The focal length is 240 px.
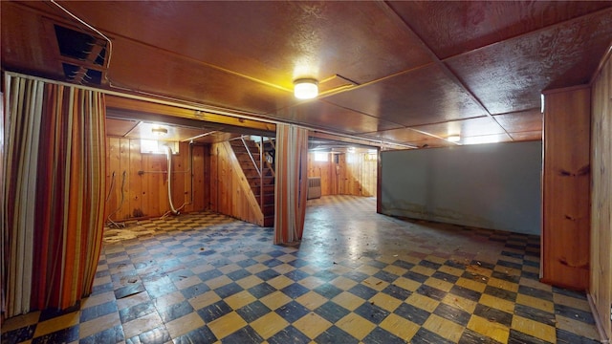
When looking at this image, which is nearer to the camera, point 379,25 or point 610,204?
point 379,25

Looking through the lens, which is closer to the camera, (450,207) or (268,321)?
(268,321)

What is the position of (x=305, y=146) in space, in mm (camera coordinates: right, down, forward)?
(-8, -419, 3973)

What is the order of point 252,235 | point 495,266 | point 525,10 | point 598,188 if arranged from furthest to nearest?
point 252,235 → point 495,266 → point 598,188 → point 525,10

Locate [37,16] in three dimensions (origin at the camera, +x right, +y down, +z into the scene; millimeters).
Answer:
(-1359, -787, 1217)

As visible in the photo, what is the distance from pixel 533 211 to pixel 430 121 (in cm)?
267

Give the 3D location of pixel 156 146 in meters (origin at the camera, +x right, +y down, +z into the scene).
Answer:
(-3.82, -0.65, 6.13)

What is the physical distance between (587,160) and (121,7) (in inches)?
143

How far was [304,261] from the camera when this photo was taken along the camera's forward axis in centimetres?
302

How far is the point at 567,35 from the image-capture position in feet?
4.53

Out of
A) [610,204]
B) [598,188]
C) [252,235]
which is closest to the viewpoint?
[610,204]

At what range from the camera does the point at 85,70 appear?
1827mm

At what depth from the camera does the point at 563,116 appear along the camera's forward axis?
2.27 m

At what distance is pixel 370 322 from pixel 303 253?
158cm

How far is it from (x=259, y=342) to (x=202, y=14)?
1.98m

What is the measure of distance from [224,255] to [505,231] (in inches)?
195

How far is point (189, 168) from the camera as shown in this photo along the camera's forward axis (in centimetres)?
657

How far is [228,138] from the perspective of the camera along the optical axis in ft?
19.0

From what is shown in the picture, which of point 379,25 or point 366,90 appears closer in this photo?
point 379,25

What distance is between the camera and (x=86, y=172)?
206 centimetres

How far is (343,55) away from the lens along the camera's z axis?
161cm

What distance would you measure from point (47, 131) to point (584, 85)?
455 cm

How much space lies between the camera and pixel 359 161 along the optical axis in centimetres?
1032
